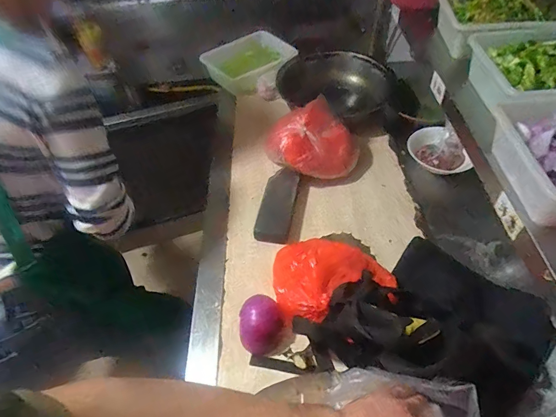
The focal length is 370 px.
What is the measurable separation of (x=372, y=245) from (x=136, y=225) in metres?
1.21

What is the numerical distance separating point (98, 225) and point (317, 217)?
456 mm

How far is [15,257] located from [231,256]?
39.1 centimetres

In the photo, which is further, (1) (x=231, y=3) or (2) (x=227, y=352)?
(1) (x=231, y=3)

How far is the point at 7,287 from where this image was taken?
2.101 feet

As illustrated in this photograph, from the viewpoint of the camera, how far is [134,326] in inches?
34.10

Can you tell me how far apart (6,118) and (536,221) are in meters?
0.77

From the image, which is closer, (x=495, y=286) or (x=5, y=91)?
(x=5, y=91)

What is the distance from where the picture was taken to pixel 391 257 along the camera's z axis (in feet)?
2.56

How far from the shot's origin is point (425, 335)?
52.1cm

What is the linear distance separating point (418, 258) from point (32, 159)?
739 millimetres

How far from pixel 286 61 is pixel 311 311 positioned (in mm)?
807

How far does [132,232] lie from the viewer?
1.67 meters

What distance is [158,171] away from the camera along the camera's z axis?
4.705ft

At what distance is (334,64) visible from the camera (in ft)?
3.81

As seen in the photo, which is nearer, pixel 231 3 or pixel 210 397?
pixel 210 397

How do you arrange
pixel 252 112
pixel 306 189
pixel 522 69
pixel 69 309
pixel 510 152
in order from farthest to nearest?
pixel 252 112 → pixel 306 189 → pixel 69 309 → pixel 522 69 → pixel 510 152

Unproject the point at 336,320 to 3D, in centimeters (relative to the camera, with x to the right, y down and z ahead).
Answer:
(9.3, 17.8, 58.4)

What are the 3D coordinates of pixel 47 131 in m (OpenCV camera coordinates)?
(-0.369, -0.123, 0.590)

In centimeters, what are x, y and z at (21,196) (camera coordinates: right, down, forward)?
(-44.0, -2.0, 63.3)

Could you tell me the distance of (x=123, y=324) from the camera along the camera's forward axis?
0.85 m

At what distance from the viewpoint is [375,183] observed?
0.90 m

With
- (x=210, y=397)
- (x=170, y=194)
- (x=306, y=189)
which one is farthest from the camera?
(x=170, y=194)
